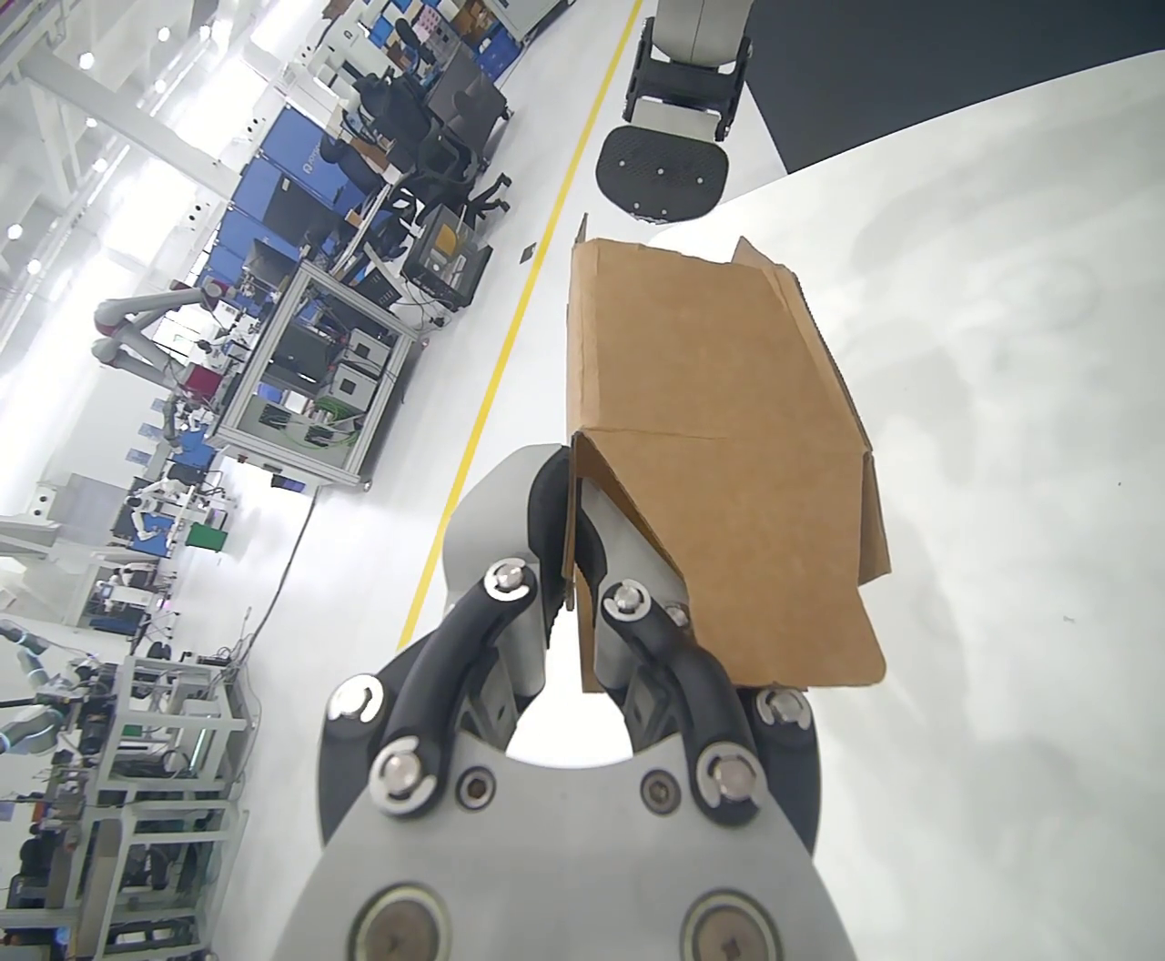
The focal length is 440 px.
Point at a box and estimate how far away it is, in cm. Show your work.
Pixel: (710, 409)
Edges: (572, 466), (868, 440)
Size in the image = √((868 − 572)² + (466 − 440)²) = 297 px
Actual size ≈ 8.0 cm
Depth = focal length × actual size / size in the image = 440 × 8.0 / 297 = 11.9 cm
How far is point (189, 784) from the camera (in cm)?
262.5
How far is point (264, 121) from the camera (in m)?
5.63
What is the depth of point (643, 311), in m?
0.13
